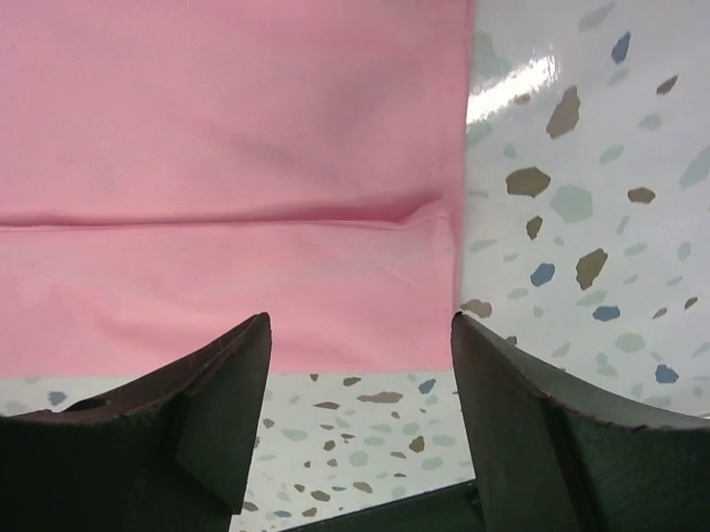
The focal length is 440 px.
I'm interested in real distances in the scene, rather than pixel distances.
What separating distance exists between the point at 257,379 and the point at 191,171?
0.131m

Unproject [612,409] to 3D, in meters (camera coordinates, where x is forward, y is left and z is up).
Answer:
(0.070, -0.040, -0.022)

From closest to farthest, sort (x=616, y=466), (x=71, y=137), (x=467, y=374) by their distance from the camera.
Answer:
(x=616, y=466), (x=467, y=374), (x=71, y=137)

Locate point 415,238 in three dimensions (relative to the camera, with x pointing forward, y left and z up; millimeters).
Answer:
(234, -28, 18)

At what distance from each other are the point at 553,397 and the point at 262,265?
19.3 centimetres

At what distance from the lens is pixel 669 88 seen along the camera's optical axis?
18.8 centimetres

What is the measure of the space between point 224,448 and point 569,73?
0.638 ft

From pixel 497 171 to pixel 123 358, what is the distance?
26.4 cm

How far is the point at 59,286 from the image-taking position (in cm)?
26.0

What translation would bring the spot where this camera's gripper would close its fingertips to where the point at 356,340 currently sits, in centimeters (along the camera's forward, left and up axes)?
(12.6, 0.3, -2.5)

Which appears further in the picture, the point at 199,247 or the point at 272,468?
the point at 272,468

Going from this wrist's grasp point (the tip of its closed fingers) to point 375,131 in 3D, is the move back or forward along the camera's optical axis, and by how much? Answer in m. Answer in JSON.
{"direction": "forward", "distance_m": 0.054}

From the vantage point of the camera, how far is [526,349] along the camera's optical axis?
275 mm

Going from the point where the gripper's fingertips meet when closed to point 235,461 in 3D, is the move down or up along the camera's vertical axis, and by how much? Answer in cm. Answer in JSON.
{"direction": "down", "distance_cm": 3.0}

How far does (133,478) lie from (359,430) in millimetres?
281

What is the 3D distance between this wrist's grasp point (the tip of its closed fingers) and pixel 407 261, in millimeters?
99

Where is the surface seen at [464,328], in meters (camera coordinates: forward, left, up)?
(0.132, -0.030, -0.017)

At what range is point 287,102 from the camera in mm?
197

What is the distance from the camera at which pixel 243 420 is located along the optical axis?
0.383ft

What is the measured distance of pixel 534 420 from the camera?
78 mm

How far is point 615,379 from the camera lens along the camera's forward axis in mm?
287

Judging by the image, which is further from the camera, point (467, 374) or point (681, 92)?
point (681, 92)

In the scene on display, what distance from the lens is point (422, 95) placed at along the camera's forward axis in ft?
0.634

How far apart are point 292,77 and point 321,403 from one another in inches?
8.50

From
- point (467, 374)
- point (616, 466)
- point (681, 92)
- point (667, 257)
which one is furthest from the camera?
point (667, 257)

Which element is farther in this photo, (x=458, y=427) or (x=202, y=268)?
(x=458, y=427)

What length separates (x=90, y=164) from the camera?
0.217m
